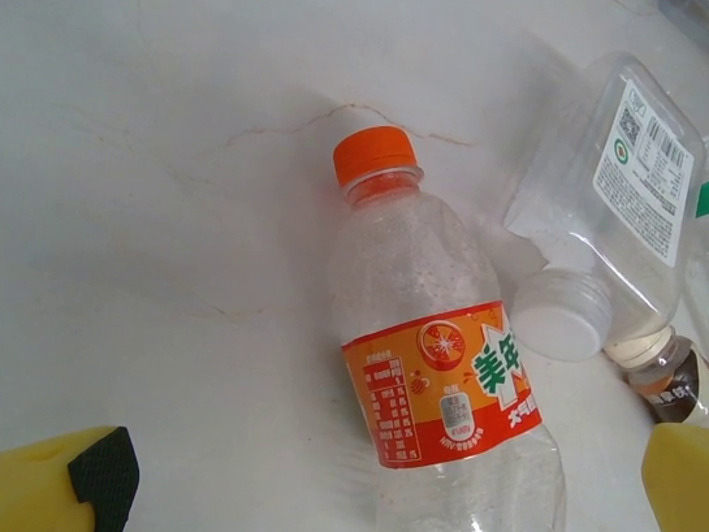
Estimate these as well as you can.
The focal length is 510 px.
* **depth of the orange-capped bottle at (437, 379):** 6 in
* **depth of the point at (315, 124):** 8 in
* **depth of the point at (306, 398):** 7 in
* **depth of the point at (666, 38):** 16 in
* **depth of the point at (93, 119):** 7 in
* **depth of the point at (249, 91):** 8 in
